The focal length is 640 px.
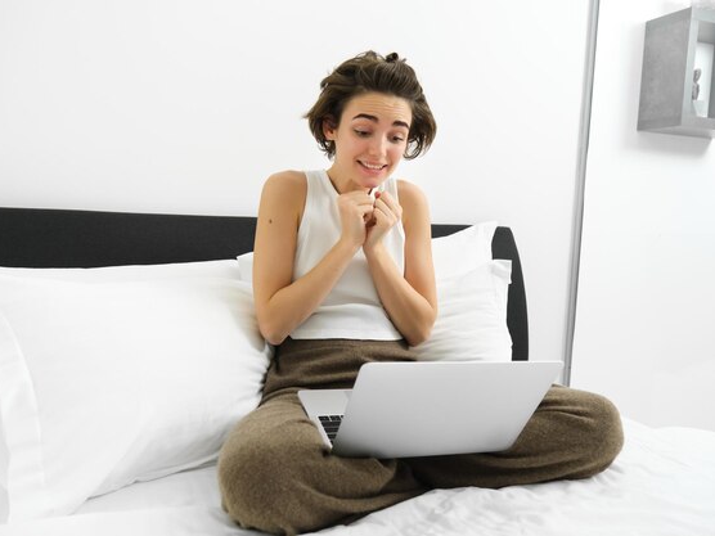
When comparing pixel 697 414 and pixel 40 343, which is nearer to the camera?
pixel 40 343

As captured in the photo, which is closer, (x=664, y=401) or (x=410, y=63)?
(x=410, y=63)

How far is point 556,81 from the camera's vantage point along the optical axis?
2.05 metres

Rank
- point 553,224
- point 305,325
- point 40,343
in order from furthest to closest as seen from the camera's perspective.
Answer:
point 553,224
point 305,325
point 40,343

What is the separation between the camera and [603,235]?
7.11 ft

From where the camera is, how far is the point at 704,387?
2403 mm

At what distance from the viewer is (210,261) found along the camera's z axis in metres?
1.53

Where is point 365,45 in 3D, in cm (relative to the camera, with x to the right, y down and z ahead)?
(2, -62, 178)

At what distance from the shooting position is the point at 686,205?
7.46 feet

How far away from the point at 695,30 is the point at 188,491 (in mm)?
1965

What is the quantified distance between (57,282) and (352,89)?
686 millimetres

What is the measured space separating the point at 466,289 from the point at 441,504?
0.68 meters

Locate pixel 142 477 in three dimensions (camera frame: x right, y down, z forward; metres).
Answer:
(-0.36, 0.35, 1.07)

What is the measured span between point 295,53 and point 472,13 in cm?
58

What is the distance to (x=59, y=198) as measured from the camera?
59.6 inches

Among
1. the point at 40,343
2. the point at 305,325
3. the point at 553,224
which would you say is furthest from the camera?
the point at 553,224

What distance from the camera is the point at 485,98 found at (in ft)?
6.43

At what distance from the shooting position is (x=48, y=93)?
4.84 feet

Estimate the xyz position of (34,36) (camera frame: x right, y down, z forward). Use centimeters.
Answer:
(-72, -52, 145)

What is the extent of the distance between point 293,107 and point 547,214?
91 centimetres

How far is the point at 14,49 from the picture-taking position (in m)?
1.44

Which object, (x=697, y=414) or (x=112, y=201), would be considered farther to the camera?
(x=697, y=414)

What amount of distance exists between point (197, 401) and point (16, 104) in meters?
0.84
